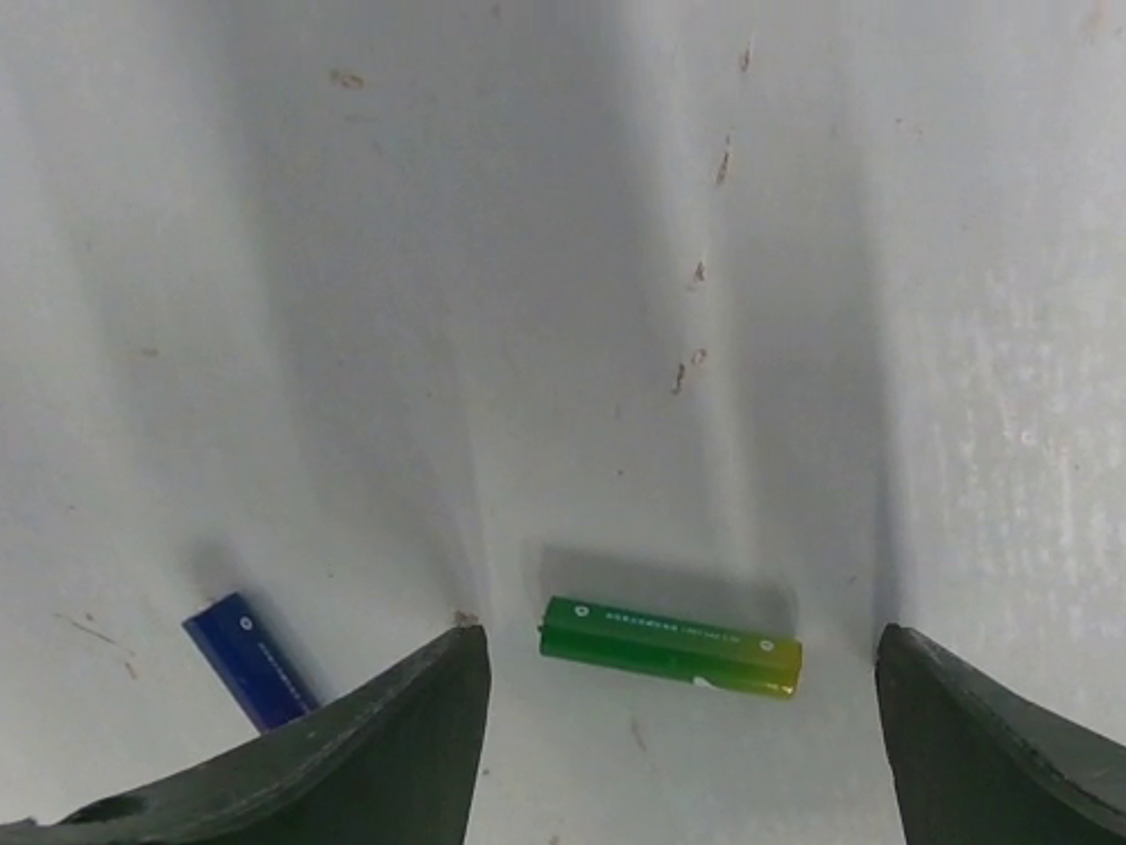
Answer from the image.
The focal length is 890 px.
What's the overall length of the green battery seen at column 701, row 655? (Unit: mm) 43 mm
Let me know the depth of the green battery seen at column 701, row 655. (Unit: mm) 146 mm
What's the distance between the green battery seen at column 701, row 655 and the dark blue battery seen at column 227, row 633? (Unit: mm) 81 mm
